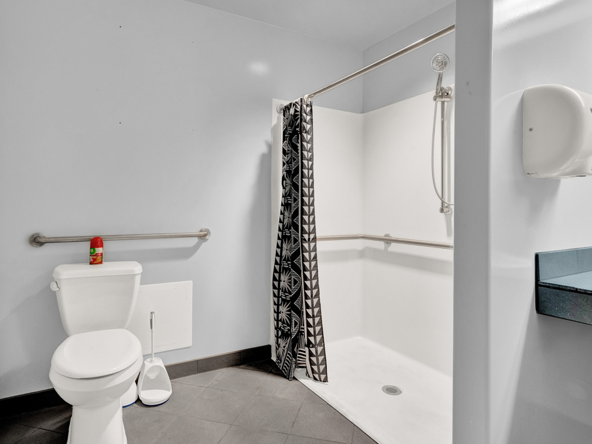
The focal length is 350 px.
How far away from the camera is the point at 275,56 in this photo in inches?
100

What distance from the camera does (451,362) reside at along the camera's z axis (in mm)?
2220

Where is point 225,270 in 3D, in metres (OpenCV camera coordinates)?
(-0.49, 0.33, 2.39)

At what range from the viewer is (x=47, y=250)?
1.87m

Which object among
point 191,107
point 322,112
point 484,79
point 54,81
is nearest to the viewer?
point 484,79

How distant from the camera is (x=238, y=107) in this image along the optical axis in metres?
2.41

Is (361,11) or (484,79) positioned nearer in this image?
(484,79)

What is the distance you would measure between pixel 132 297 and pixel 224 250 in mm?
672

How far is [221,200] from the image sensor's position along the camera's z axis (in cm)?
237

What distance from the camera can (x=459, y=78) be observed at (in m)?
1.08

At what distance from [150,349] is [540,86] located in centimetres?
232

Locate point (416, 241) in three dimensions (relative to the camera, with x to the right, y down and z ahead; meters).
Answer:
(0.82, 0.13, 2.35)

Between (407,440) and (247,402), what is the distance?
86cm

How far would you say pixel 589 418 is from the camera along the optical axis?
1.29 metres

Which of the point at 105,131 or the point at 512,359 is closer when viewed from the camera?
the point at 512,359

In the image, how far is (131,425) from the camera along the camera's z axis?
1.74m

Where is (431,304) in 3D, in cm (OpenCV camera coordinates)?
(91, 55, 234)

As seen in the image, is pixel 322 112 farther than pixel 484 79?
Yes

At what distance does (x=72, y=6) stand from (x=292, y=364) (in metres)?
2.45

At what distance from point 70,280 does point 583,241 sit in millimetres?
2302

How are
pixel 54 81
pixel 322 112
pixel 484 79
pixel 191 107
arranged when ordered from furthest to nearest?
1. pixel 322 112
2. pixel 191 107
3. pixel 54 81
4. pixel 484 79

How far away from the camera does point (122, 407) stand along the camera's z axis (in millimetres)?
1898

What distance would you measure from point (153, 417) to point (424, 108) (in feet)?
8.14
